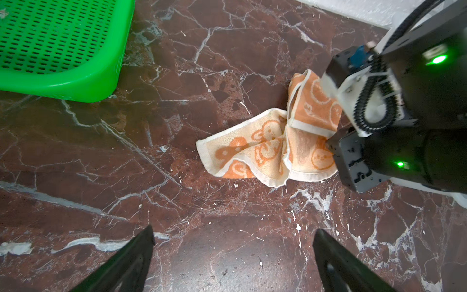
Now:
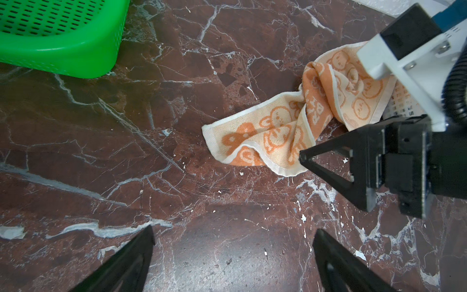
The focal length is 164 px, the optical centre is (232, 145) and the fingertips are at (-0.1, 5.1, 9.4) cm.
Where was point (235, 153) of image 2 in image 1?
[227, 167]
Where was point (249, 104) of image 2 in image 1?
[242, 118]
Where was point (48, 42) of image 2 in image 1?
[57, 78]
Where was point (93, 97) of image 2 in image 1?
[96, 119]
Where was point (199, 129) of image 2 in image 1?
[194, 144]
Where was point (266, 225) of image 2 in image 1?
[261, 235]
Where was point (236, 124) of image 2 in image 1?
[229, 138]
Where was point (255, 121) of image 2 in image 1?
[248, 135]
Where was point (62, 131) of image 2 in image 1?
[67, 151]
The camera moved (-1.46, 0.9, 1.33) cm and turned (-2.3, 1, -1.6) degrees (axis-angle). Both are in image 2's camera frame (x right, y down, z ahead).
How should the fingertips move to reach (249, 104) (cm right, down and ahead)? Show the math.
Match in image 1: (242, 118)
Lens distortion: small
Without the rotation = (242, 118) rotated by (2.3, -1, 1.6) degrees = (240, 111)
Disparity in x = 240 - 249 = -9 px, too small to triangulate
Estimated depth ~ 28.1 cm
Right of the camera ~ 2.8 cm
Down from the camera ~ -6.6 cm
From the fingertips = (right, down, depth) - fingertips = (2.8, -6.6, 28.1) - (-0.1, 5.1, 9.4) = (2.9, -11.7, 18.7) cm
Would closing now pinch that exact spot? no
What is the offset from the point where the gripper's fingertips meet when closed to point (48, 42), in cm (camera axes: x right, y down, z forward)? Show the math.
Match in image 1: (57, 78)
Lens distortion: small, but non-square pixels can throw off triangulation
Estimated depth ~ 12.4 cm
Right of the camera ~ -13.9 cm
Down from the camera ~ -7.3 cm
From the fingertips = (right, down, depth) - fingertips = (-13.9, -7.3, 12.4) - (-0.1, 5.1, 9.4) = (-13.8, -12.4, 3.0) cm
Would closing now pinch that exact spot? no
